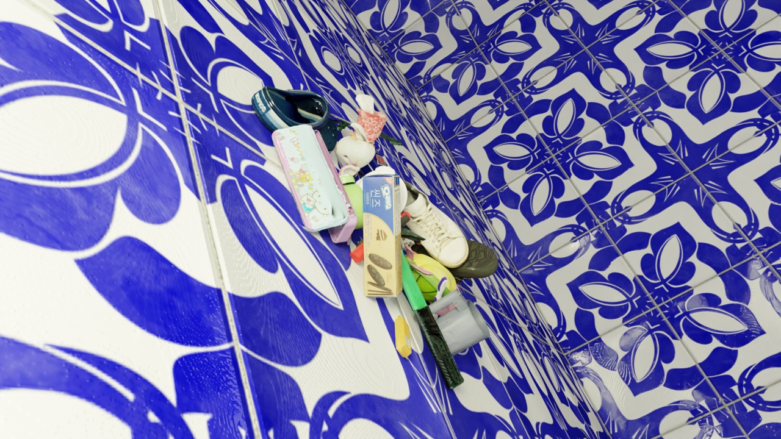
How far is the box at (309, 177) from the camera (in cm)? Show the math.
Edge pixels: (291, 126), (340, 243)
Physical size parallel to the image plane ≈ 21.5 cm
Size in pixels = √((340 − 291)² + (243 − 126)²) = 127 px
Focal length ≈ 560 px
Depth = focal length × physical size ÷ size in pixels = 560 × 21.5 ÷ 127 = 94.8 cm
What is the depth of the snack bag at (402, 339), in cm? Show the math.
Edge pixels: (400, 315), (404, 357)
Physical size parallel to the image plane ≈ 7.2 cm
Size in pixels = √((404 − 400)² + (357 − 315)²) = 42 px
Depth = focal length × physical size ÷ size in pixels = 560 × 7.2 ÷ 42 = 96.0 cm
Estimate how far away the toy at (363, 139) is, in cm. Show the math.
Edge pixels: (372, 96), (340, 175)
Physical size parallel to the image plane ≈ 17.6 cm
Size in pixels = √((372 − 340)² + (175 − 96)²) = 85 px
Depth = focal length × physical size ÷ size in pixels = 560 × 17.6 ÷ 85 = 116.0 cm
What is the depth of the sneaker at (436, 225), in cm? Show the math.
Edge pixels: (406, 199), (467, 259)
Physical size parallel to the image plane ≈ 18.3 cm
Size in pixels = √((467 − 406)² + (259 − 199)²) = 86 px
Depth = focal length × physical size ÷ size in pixels = 560 × 18.3 ÷ 86 = 119.2 cm
